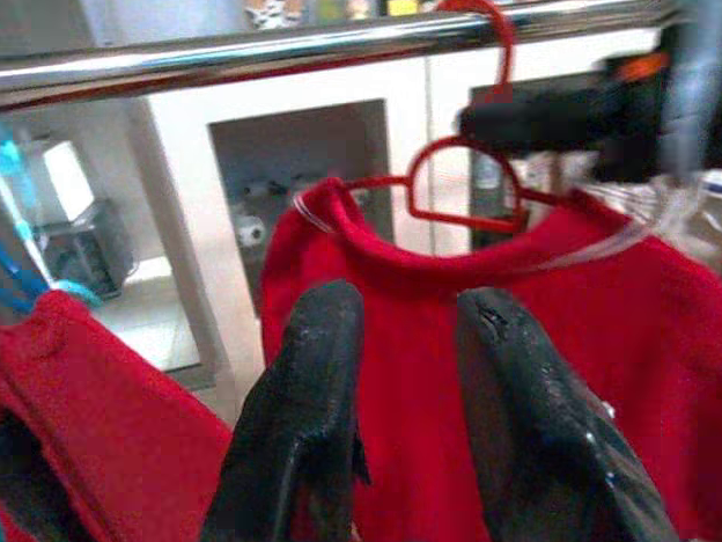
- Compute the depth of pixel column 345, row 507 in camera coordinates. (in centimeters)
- Around 6.2 cm
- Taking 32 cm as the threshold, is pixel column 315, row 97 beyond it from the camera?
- Yes
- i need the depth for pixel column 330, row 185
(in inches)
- Around 12.9 in
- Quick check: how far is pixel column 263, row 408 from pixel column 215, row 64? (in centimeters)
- Around 19.7 cm
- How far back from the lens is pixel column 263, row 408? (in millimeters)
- Around 64 mm
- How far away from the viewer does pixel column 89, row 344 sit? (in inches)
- Around 9.4 in
